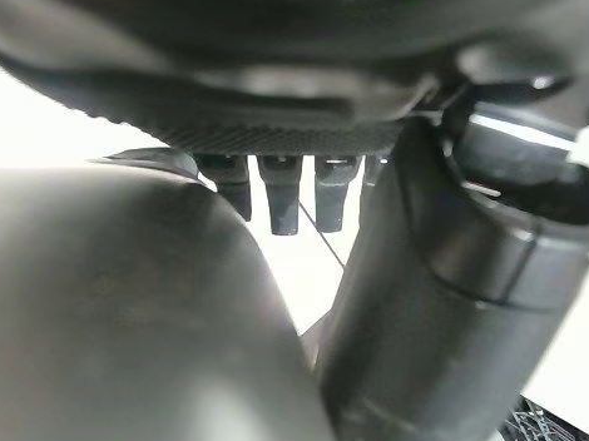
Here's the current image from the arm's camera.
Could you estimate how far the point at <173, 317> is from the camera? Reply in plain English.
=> I'd estimate 63 mm.
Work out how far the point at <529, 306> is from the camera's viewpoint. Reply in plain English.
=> 43 mm or so.
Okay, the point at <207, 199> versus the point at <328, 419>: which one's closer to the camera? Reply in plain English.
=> The point at <328, 419>, by the look of it.
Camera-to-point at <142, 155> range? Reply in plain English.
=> The camera is 124 mm from the point at <142, 155>.
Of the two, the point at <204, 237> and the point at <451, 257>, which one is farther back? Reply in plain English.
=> I think the point at <204, 237>.
